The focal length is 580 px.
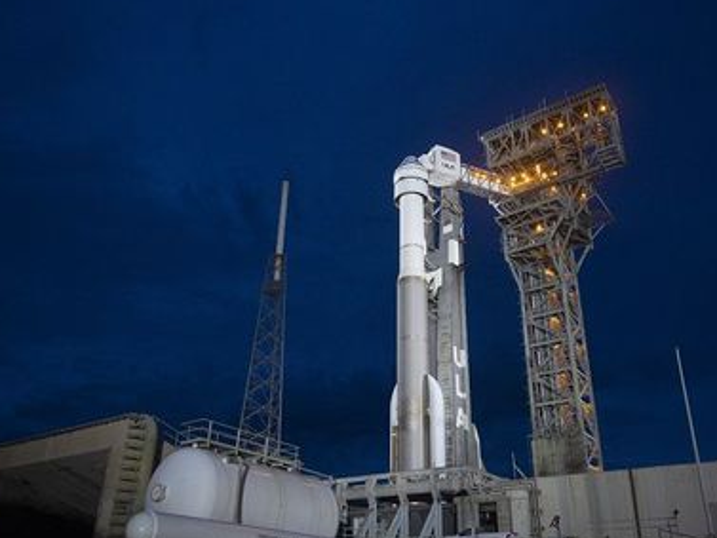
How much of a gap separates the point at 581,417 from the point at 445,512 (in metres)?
14.8

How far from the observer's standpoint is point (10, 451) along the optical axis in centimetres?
3389

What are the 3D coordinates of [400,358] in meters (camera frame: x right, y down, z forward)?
(3.55, 7.54, 47.94)

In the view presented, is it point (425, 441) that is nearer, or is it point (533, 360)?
point (425, 441)

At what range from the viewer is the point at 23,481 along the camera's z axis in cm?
3336

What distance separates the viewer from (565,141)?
59474 mm

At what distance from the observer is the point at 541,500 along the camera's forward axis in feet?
136

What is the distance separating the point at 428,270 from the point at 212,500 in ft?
118

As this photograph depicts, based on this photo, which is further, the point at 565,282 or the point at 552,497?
the point at 565,282

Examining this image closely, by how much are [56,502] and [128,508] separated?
8.96m

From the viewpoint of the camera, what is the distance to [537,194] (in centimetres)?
6042

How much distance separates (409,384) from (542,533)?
47.7 feet

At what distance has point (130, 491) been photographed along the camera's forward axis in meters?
27.7

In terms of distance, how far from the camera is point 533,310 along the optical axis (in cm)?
5688

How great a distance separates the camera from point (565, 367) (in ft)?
172

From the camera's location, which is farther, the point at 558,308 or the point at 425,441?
the point at 558,308

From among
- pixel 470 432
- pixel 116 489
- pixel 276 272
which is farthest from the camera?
pixel 276 272

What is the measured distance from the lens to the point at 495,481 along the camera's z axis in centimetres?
4168

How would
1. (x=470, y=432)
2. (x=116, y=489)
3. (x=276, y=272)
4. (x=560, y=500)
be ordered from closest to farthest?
(x=116, y=489)
(x=560, y=500)
(x=470, y=432)
(x=276, y=272)

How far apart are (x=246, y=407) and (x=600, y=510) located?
36.3 meters

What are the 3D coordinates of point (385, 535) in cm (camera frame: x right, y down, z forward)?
(195, 1908, 4029)

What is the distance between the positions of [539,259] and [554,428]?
56.5 feet

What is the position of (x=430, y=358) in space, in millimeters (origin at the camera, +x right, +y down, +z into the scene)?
(6837, 8488, 53921)
